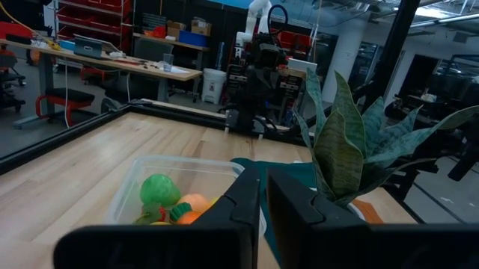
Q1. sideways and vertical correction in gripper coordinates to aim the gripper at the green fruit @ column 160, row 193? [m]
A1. Left by 0.123 metres, down by 0.134 metres.

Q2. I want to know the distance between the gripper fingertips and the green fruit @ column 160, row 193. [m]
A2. About 0.265 metres.

